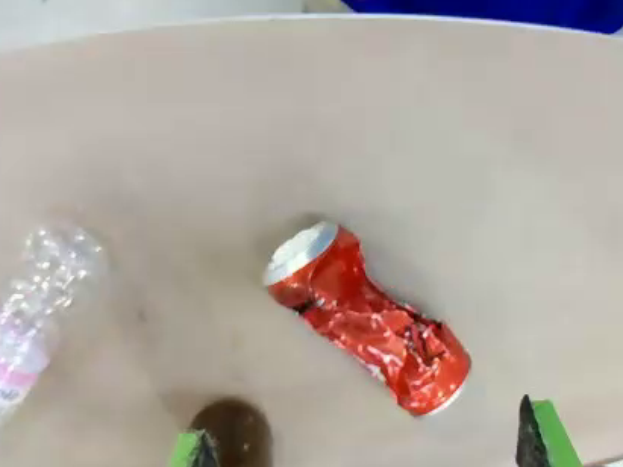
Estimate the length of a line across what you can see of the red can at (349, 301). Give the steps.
Actual span ≈ 12.7 cm
Edges: (288, 241), (451, 401)
Apparent span = √((451 − 288)² + (401 − 241)²) = 228 px
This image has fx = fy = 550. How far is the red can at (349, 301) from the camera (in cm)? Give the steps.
Depth = focal length × actual span / apparent span = 550 × 12.7 / 228 = 30.6 cm
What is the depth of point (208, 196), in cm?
30.6
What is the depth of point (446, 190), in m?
0.33
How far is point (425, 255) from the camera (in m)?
0.33
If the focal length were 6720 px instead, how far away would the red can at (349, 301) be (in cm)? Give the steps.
Depth = focal length × actual span / apparent span = 6720 × 12.7 / 228 = 374.3 cm
